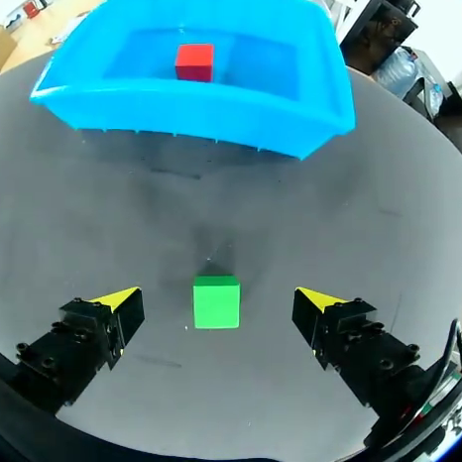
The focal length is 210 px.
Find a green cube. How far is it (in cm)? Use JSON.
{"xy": [216, 299], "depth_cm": 12.0}
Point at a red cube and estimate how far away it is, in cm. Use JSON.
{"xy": [194, 61], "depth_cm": 13.0}
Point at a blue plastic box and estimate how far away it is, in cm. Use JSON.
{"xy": [190, 109], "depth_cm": 11.4}
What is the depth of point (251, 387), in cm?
14.2
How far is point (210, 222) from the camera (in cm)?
15.2
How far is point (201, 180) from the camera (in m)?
0.154
